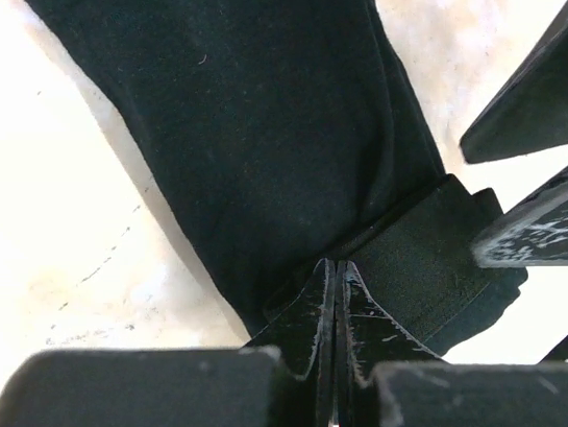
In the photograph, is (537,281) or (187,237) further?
(537,281)

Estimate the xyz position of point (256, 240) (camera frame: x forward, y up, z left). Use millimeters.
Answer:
(148, -9, 8)

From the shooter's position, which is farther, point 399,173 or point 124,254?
point 399,173

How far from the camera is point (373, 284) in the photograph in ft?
0.490

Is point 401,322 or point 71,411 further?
point 401,322

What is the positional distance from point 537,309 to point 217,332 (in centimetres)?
15.6

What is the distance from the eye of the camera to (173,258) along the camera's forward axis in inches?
5.74

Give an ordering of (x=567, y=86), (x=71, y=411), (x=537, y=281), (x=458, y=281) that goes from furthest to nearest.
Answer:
(x=537, y=281), (x=458, y=281), (x=567, y=86), (x=71, y=411)

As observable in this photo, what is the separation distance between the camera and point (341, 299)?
0.355 feet

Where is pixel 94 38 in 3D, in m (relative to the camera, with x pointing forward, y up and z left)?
(0.131, 0.048, 0.052)

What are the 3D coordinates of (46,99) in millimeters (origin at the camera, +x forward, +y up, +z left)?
(133, 32, 65)

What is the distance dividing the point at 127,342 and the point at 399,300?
0.285 feet

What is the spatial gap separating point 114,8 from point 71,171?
47 millimetres

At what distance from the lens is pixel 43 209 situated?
13.3 centimetres

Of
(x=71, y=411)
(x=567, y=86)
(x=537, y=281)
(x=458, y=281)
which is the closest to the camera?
(x=71, y=411)

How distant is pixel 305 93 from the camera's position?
0.503ft

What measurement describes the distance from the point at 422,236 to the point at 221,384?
0.427 feet

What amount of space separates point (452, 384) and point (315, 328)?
0.060 m

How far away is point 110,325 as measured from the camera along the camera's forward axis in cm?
14.0

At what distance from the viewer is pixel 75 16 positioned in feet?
0.423

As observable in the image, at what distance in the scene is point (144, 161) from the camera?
142 mm

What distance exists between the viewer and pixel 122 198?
140 mm

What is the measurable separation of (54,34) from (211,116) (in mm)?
47
